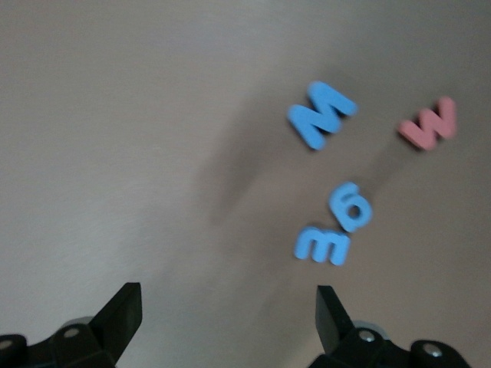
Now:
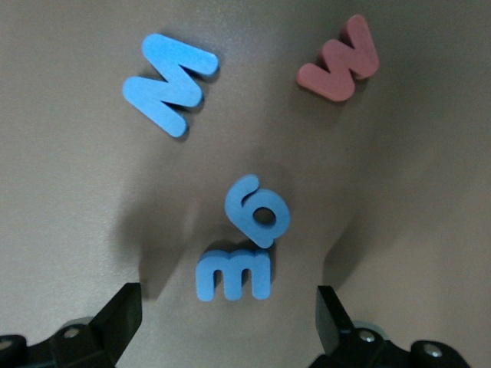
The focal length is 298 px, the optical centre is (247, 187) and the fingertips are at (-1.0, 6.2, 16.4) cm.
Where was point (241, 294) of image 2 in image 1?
[324, 258]
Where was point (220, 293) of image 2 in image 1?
[310, 255]
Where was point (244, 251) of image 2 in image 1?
[333, 231]
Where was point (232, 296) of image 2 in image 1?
[318, 259]
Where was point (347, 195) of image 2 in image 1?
[411, 210]
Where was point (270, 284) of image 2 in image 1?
[346, 256]
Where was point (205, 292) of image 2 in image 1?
[301, 252]
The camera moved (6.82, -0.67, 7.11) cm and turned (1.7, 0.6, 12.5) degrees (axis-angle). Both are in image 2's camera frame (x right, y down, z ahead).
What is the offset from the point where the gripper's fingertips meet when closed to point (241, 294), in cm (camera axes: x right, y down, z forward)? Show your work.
Same point in image 1: (324, 258)
Lens distortion: small
With the camera's turn undone = (324, 258) rotated by (-1.7, -0.6, -12.5) degrees = (336, 249)
Parallax in x = 336 − 241 = 95 px
Pixels from centre = 336 − 247 = 89 px
Depth = (focal length × move right − pixels from centre × move ahead) ÷ parallax = (298 × 6.82 − 89 × 7.11) ÷ 95 = (2032.36 − 632.79) ÷ 95 = 1399.57 ÷ 95 = 14.7 cm
Right of the camera = (x − centre x) × depth ÷ focal length = (241 − 247) × 14.7 ÷ 298 = -0.3 cm
Down from the camera = (y − centre y) × depth ÷ focal length = (294 − 187) × 14.7 ÷ 298 = 5.3 cm
Offset = (right, down, depth) − fingertips = (-0.3, 5.3, 14.7) − (-1.0, 6.2, 16.4) = (0.7, -0.9, -1.7) cm
Is that point where the fingertips would close? maybe
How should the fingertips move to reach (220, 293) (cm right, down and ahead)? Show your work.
Same point in image 1: (310, 255)
Lens distortion: small
With the camera's turn undone = (310, 255) rotated by (-1.7, -0.6, -12.5) degrees = (321, 249)
Parallax in x = 321 − 220 = 101 px
Pixels from centre = 321 − 247 = 74 px
Depth = (focal length × move right − pixels from centre × move ahead) ÷ parallax = (298 × 6.82 − 74 × 7.11) ÷ 101 = (2032.36 − 526.14) ÷ 101 = 1506.22 ÷ 101 = 14.9 cm
Right of the camera = (x − centre x) × depth ÷ focal length = (220 − 247) × 14.9 ÷ 298 = -1.4 cm
Down from the camera = (y − centre y) × depth ÷ focal length = (293 − 187) × 14.9 ÷ 298 = 5.3 cm
Offset = (right, down, depth) − fingertips = (-1.4, 5.3, 14.9) − (-1.0, 6.2, 16.4) = (-0.4, -0.9, -1.5) cm
Is that point where the fingertips would close? maybe
